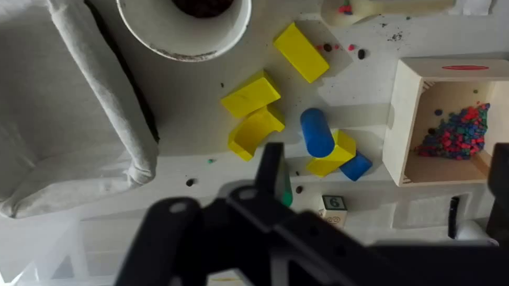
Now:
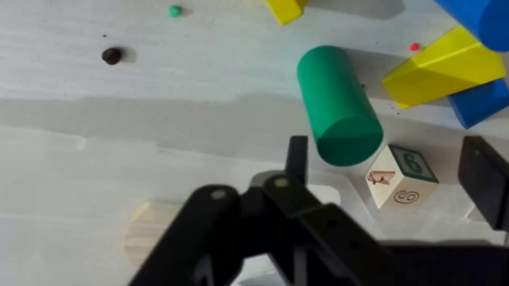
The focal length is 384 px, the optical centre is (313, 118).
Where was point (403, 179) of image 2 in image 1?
[326, 211]
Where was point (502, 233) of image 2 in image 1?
[423, 234]
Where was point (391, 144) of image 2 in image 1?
[323, 195]
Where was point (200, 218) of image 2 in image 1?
on the gripper
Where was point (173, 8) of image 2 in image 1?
[209, 160]
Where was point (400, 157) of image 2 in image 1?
[327, 200]
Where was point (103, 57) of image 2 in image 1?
[186, 184]
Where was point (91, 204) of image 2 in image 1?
hidden
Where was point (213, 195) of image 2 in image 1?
on the gripper
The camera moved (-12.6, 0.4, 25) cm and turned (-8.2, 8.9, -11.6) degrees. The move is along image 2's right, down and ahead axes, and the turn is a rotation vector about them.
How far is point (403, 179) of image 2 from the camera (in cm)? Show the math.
Match in image 1: (326, 211)
Lens distortion: small
With the camera's turn undone = (326, 211) rotated by (8.2, -8.9, 11.6) degrees = (254, 150)
Shift in x = 254 - 403 = -149 px
Pixels from centre = 254 - 313 = -59 px
Depth = (focal length * move right - pixels from centre * move ahead) / shift = (384 * (-12.6) - (-59) * 25) / (-149) = (-4838.4 - (-1475)) / (-149) = -3363.4 / (-149) = 22.6 cm
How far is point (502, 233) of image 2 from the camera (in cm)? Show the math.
Match in image 1: (423, 234)
Lens distortion: small
With the camera's turn undone = (423, 234) rotated by (8.2, -8.9, 11.6) degrees = (340, 187)
Shift in x = 340 - 502 = -162 px
Pixels from centre = 340 - 313 = 27 px
Depth = (focal length * move right - pixels from centre * move ahead) / shift = (384 * (-12.6) - 27 * 25) / (-162) = (-4838.4 - 675) / (-162) = -5513.4 / (-162) = 34.0 cm
